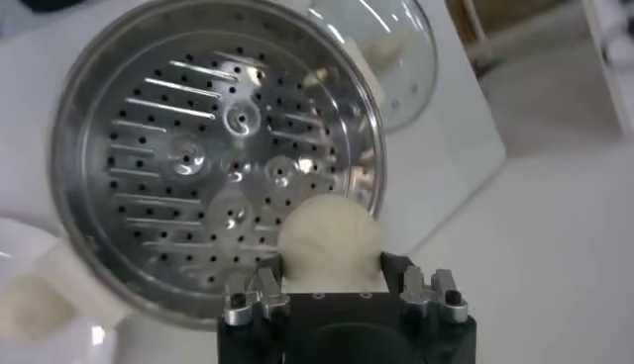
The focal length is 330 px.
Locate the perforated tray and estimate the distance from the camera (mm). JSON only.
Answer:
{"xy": [213, 163], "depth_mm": 349}

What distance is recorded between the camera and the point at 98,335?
41.7 cm

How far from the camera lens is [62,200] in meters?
0.24

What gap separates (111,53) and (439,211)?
602 mm

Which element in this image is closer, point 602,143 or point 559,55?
point 602,143

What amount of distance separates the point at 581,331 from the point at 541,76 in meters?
0.99

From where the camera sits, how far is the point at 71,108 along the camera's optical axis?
249 mm

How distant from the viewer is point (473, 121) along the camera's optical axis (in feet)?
2.29

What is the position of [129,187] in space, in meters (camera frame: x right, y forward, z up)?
(-0.186, 0.316, 0.001)

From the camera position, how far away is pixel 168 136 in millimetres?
330

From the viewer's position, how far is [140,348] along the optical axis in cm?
44.8

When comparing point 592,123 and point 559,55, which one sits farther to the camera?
point 559,55

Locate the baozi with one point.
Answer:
(330, 240)

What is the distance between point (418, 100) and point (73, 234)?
0.57m

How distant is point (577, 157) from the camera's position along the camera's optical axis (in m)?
0.63

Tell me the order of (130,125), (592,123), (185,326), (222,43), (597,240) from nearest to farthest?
(185,326) < (130,125) < (222,43) < (597,240) < (592,123)

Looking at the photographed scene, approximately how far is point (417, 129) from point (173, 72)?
0.46 meters

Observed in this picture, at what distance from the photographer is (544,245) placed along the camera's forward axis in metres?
0.49

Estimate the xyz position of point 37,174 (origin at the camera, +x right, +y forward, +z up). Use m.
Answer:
(-0.350, 0.400, 0.017)
